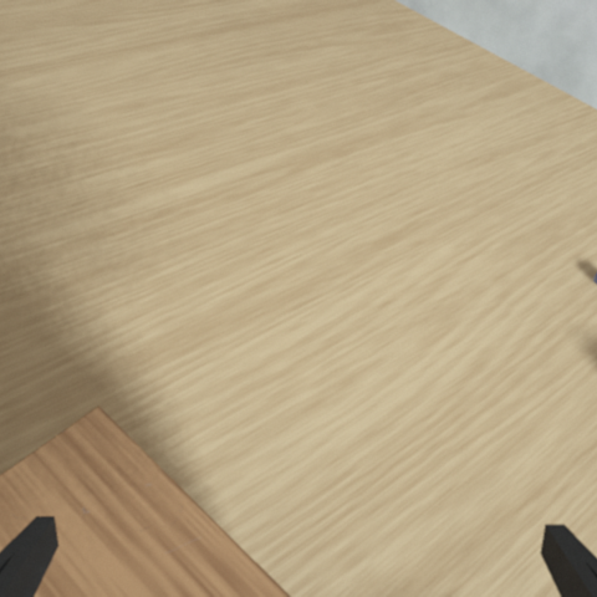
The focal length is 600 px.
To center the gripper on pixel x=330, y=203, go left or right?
right
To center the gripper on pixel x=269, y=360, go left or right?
left
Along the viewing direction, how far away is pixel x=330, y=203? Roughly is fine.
approx. 308 mm
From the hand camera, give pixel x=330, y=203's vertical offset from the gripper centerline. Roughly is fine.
up by 19 mm
